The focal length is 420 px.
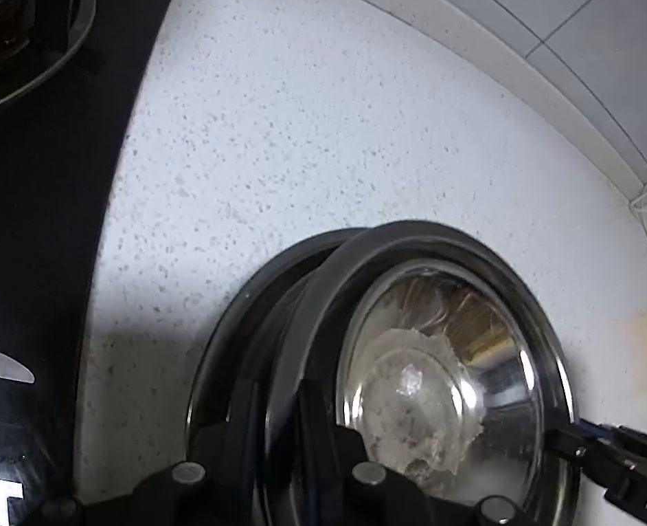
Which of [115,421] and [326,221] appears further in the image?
[326,221]

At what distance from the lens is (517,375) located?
188mm

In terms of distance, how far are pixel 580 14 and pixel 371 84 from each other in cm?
35.0

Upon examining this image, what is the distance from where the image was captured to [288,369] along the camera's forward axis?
0.363 ft

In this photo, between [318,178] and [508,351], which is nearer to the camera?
[508,351]

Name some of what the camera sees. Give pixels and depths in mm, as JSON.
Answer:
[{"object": "speckled white worktop", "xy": [321, 107], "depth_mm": 251}, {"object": "shiny bowl", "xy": [438, 375], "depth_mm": 185}]

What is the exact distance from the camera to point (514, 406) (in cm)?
18.4

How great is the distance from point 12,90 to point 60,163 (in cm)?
4.7

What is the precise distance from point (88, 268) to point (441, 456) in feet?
0.553

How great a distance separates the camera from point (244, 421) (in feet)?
0.310

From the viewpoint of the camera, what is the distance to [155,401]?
0.134 m

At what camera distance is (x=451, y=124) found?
33.6 cm

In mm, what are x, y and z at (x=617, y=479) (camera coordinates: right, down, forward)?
(135, 93, 136)

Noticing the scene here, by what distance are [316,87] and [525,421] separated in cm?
22.8

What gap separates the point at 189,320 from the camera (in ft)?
0.504

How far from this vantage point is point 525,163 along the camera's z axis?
0.398 metres

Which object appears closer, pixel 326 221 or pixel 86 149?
pixel 86 149

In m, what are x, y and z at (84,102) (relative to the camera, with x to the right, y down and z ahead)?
(-0.108, -0.076, 0.162)
